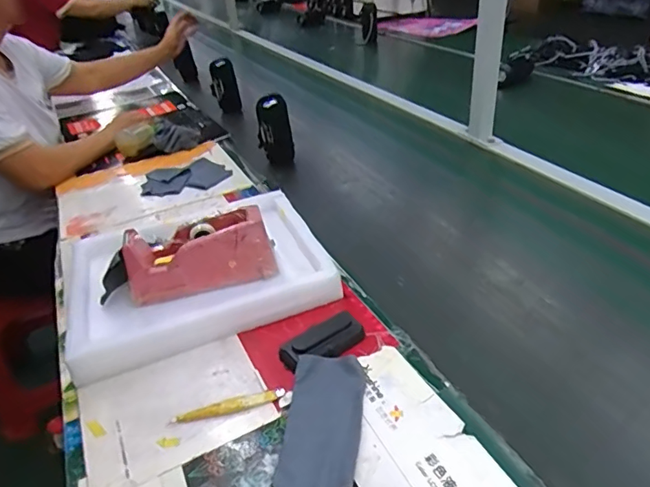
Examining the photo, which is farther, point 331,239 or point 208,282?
point 331,239

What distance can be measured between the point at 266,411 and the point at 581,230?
3.103ft

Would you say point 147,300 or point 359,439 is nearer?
point 359,439

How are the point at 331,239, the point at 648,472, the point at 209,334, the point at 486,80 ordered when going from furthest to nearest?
1. the point at 331,239
2. the point at 486,80
3. the point at 209,334
4. the point at 648,472

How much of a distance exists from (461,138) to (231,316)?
0.817 meters

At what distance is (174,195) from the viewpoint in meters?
1.034

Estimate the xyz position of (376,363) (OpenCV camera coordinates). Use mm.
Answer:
(63, 146, 594)

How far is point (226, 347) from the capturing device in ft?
2.083

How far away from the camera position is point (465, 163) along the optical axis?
1264 mm

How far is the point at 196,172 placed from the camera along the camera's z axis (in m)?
1.094

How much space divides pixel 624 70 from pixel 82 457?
1.675 meters

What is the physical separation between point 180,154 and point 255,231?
652mm

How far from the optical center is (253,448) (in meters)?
0.515

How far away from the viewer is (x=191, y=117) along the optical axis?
4.693 feet

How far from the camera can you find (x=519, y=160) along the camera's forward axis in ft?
3.824

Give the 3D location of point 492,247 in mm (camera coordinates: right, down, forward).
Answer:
(463, 10, 1333)

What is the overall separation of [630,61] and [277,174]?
1.169 meters

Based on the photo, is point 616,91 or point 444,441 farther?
point 616,91

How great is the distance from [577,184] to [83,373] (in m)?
1.057

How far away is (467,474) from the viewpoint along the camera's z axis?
0.467 meters

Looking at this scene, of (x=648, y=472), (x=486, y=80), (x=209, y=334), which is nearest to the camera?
(x=648, y=472)

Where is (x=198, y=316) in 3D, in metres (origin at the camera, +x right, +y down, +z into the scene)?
(-0.164, 0.095, 0.647)

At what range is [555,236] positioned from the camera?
1.211m
